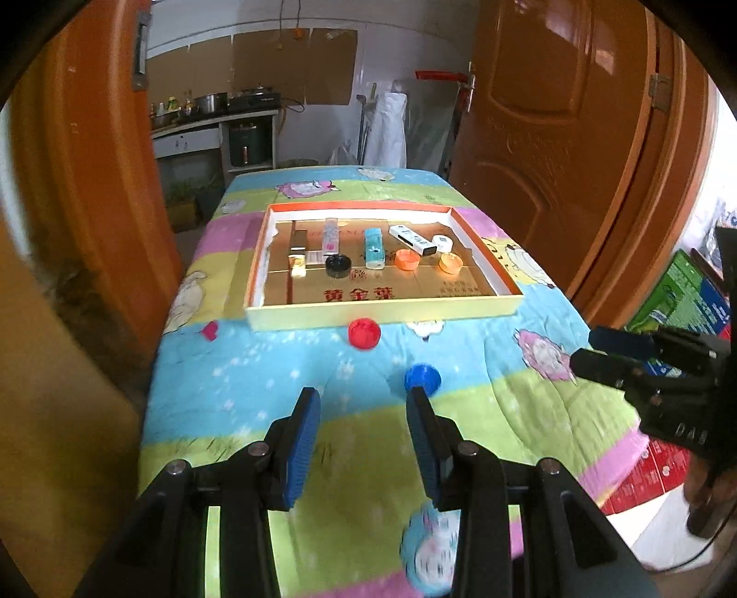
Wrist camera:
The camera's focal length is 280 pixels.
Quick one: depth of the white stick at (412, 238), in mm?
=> Around 373 millimeters.
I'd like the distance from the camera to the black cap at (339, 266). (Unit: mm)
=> Its depth is about 317 millimeters.
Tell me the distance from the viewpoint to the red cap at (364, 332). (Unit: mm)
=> It's about 264 millimeters away.
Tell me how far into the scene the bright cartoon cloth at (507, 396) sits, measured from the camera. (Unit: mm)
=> 235 millimeters or so.
